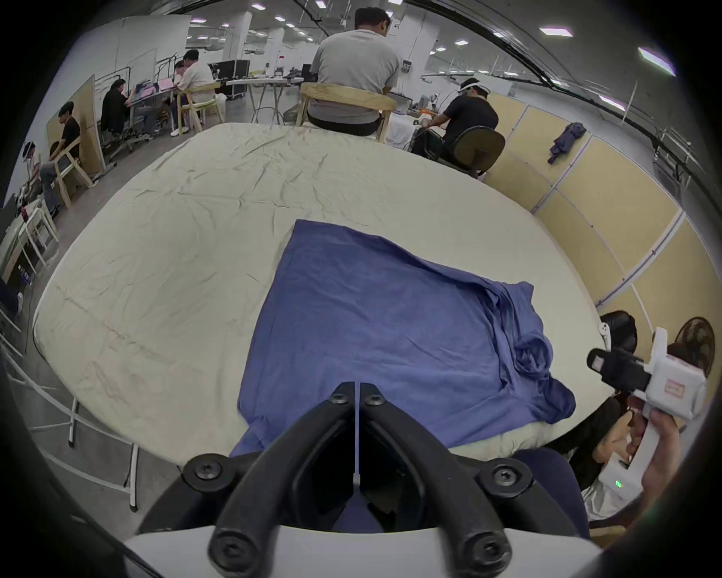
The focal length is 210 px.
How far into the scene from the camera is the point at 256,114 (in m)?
1.226

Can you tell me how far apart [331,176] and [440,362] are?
0.509 metres

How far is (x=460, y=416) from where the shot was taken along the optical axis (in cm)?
24.1

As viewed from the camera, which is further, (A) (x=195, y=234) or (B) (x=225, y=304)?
(A) (x=195, y=234)

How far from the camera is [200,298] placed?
24.9 cm

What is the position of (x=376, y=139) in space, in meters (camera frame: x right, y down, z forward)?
(0.091, -0.920, 1.092)

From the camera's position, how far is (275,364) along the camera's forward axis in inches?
9.22

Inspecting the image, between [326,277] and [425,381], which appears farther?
[326,277]

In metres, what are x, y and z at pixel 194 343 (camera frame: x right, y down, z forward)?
(-0.214, 0.068, 0.214)

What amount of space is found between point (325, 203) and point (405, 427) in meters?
0.453

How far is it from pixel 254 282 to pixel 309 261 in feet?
0.308

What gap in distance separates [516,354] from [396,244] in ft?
1.015

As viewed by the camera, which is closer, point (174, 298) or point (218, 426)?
point (218, 426)

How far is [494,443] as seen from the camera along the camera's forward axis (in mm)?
223

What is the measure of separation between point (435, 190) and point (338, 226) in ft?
1.465

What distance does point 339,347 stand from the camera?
0.268 metres

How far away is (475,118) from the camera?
3.627 ft

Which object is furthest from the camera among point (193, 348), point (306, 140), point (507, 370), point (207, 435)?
point (306, 140)

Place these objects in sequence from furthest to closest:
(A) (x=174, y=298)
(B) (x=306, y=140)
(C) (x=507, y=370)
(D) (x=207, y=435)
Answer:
1. (B) (x=306, y=140)
2. (C) (x=507, y=370)
3. (A) (x=174, y=298)
4. (D) (x=207, y=435)

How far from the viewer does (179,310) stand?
229 mm

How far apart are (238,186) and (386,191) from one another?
376 millimetres

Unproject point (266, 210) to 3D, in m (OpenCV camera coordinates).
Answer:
(-0.189, -0.158, 0.380)

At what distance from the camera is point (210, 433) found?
165mm
